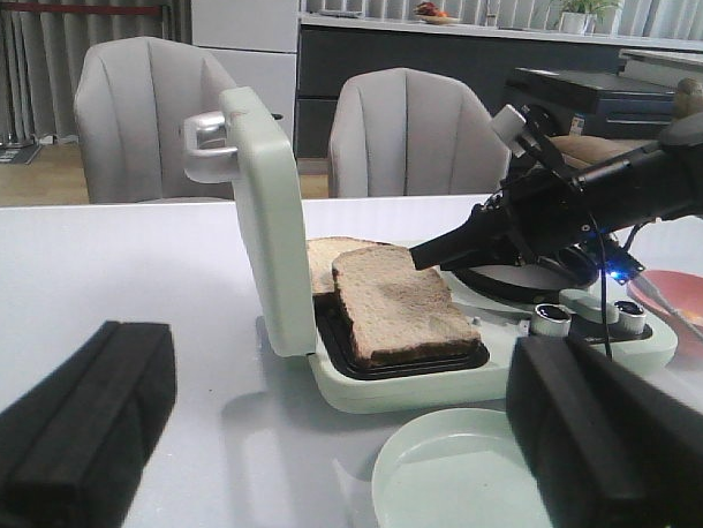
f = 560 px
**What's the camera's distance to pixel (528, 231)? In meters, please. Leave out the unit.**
0.451

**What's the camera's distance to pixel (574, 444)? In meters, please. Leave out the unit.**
0.083

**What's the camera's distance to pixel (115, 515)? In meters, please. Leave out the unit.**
0.083

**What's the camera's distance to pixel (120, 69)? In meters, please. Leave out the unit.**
1.539

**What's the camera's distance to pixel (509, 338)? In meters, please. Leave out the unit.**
0.509

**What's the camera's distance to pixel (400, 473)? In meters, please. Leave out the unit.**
0.427

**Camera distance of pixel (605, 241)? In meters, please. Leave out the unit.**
0.457

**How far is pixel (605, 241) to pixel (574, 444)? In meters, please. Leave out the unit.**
0.414

